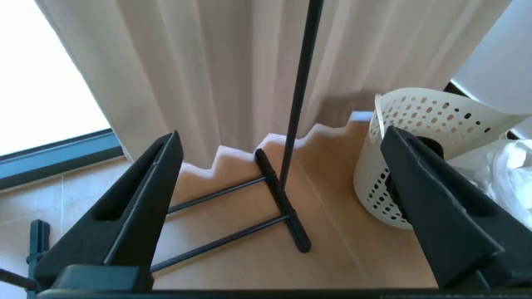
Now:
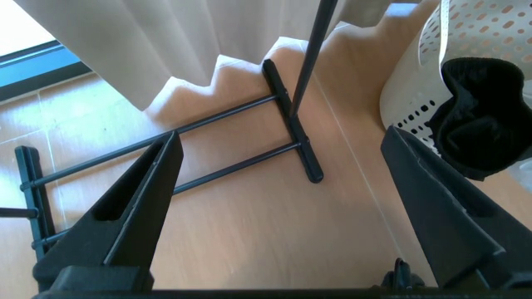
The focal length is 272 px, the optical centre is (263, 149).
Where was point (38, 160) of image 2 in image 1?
[48, 234]
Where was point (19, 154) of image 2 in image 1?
[34, 227]
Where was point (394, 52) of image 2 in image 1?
[360, 143]
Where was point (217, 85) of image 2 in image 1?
[217, 170]
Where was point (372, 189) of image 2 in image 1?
[356, 257]
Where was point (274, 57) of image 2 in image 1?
[264, 148]
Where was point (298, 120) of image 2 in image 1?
[285, 195]
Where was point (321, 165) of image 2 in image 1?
[308, 235]
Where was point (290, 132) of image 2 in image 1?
[279, 206]
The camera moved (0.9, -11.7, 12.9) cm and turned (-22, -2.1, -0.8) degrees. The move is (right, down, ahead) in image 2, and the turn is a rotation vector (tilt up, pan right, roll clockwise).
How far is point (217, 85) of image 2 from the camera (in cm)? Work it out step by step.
In image 1: (217, 170)
Lens distortion: small
Corrected for the turn = (217, 170) rotated by (22, 2.1, 0.8) degrees = (226, 62)
Disparity in y = 62 - 85 = -23 px
Pixels from centre = 62 - 149 = -87 px
Depth = (focal length · move down - pixels from centre · move ahead) / disparity = (272 · (-11.7) - (-87) · 12.9) / (-23) = (-3182.4 - (-1122.3)) / (-23) = -2060.1 / (-23) = 89.6 cm
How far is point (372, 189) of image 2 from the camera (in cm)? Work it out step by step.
In image 1: (356, 257)
Lens distortion: small
Corrected for the turn = (356, 257) rotated by (22, 2.1, 0.8) degrees = (359, 149)
Disparity in y = 149 - 189 = -40 px
Pixels from centre = 149 - 149 = 0 px
Depth = (focal length · move down - pixels from centre · move ahead) / disparity = (272 · (-11.7) - 0 · 12.9) / (-40) = (-3182.4 - 0) / (-40) = -3182.4 / (-40) = 79.6 cm
